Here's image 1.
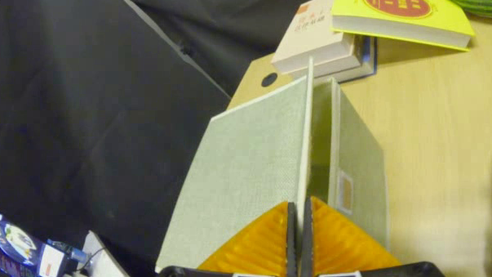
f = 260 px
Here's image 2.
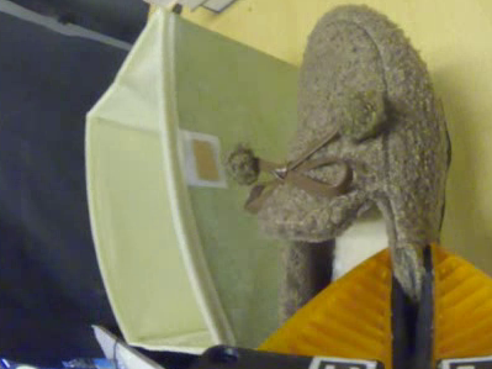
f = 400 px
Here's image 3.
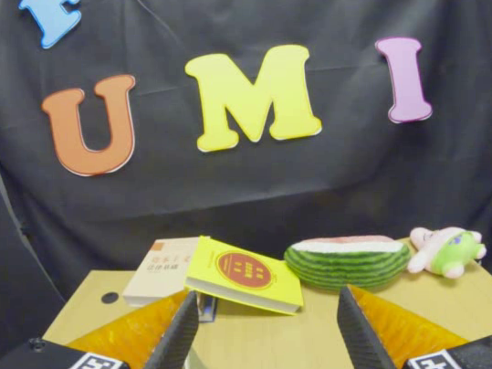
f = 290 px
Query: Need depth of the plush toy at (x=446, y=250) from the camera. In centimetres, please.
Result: 54.3
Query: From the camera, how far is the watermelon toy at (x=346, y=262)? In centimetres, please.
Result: 56.8
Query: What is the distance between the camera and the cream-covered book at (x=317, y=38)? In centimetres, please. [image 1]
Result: 45.5
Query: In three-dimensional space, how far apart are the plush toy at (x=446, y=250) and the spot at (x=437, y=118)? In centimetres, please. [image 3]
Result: 48.4
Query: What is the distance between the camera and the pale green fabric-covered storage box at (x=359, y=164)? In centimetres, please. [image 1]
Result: 26.0
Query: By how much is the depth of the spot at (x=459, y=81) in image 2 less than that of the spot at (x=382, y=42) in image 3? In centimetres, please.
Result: 43.1
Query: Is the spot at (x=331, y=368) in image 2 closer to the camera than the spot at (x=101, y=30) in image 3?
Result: Yes.
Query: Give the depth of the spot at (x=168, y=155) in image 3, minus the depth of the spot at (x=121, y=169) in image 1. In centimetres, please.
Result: -16.1
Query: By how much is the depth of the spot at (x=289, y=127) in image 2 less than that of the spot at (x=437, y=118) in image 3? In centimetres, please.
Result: 44.5
